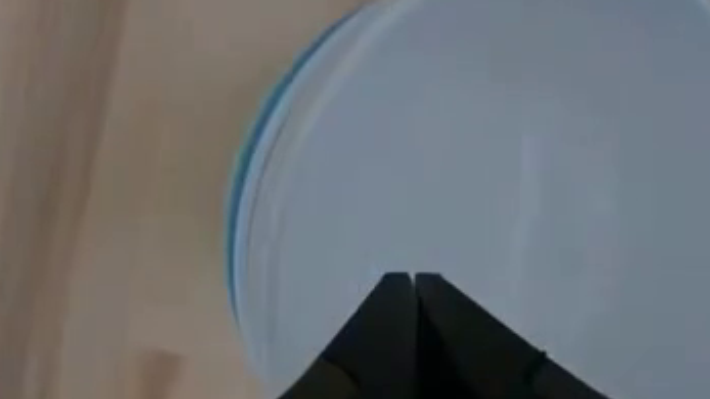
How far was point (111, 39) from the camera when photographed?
0.238 metres

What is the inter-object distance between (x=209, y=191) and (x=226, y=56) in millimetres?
52

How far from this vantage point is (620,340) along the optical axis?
0.209 m

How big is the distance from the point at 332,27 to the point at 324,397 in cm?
20.4

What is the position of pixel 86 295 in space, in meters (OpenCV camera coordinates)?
(-0.099, 0.036, 0.247)

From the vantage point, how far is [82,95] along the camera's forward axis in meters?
0.238

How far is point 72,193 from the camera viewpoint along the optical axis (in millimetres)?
241

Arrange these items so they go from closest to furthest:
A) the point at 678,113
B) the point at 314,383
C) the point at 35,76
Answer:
the point at 314,383, the point at 678,113, the point at 35,76

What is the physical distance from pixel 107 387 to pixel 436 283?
0.195m

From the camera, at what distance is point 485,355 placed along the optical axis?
75 millimetres

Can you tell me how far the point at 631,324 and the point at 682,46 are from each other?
3.42 inches

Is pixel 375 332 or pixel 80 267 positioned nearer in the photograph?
pixel 375 332

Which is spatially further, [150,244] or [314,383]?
[150,244]

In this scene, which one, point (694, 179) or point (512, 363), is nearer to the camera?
point (512, 363)

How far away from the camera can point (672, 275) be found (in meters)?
0.202

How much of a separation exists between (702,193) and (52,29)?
221mm

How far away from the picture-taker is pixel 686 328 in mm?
198

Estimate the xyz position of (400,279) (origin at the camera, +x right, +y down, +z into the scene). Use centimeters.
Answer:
(0.7, 1.2, 10.3)

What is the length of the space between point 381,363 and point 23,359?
215mm

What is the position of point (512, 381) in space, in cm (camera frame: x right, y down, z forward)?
(1.6, 1.9, 6.9)

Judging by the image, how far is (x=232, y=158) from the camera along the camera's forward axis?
0.837 ft

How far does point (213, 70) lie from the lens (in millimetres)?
250

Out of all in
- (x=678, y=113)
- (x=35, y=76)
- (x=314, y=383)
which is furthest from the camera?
(x=35, y=76)
